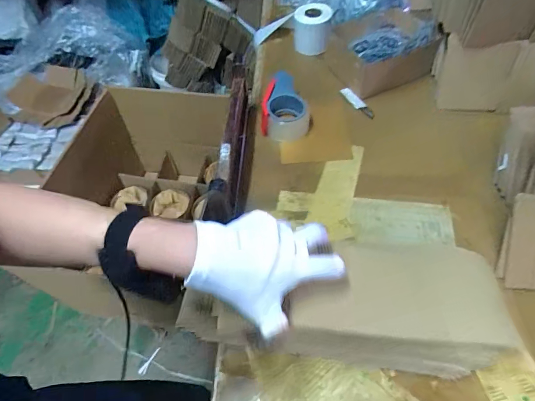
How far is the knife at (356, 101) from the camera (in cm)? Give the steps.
Edge pixels: (341, 89), (373, 118)
Actual span across the view ≈ 9.4 cm
Span in the image = √((373 - 341)² + (118 - 89)²) = 43 px
Focal length ≈ 350 px
Depth = focal length × actual span / span in the image = 350 × 9.4 / 43 = 76.5 cm
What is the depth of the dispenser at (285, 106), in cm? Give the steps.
Edge pixels: (284, 70), (284, 141)
Actual span across the view ≈ 14.8 cm
Span in the image = 141 - 70 = 71 px
Depth = focal length × actual span / span in the image = 350 × 14.8 / 71 = 73.0 cm
